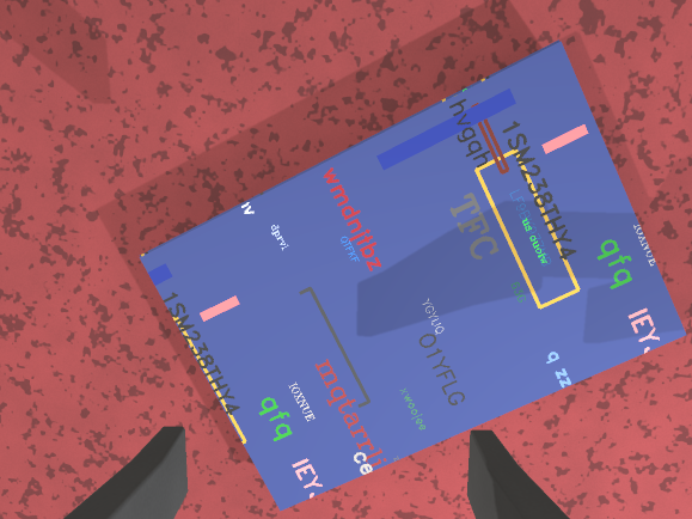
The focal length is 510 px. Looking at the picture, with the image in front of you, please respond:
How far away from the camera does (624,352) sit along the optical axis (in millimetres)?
230

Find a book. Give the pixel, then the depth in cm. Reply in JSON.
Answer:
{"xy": [418, 281], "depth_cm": 22.9}

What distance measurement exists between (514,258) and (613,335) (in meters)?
0.057

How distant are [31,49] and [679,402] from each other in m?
0.358

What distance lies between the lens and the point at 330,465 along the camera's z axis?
0.806 feet

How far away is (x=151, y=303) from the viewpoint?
25.7cm

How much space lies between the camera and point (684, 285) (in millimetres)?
243

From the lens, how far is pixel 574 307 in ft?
0.747

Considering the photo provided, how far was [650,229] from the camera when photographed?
240 mm

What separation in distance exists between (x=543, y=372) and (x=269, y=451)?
0.134m

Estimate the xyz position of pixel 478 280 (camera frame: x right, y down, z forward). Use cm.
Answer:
(5.9, 0.9, 22.8)

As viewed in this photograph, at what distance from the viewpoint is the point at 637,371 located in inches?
9.89

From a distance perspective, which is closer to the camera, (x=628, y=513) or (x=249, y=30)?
(x=249, y=30)

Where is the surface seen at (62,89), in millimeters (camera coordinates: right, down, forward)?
(-136, -81, 242)

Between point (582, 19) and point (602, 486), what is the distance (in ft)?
0.746

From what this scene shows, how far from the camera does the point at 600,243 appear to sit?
0.730 ft
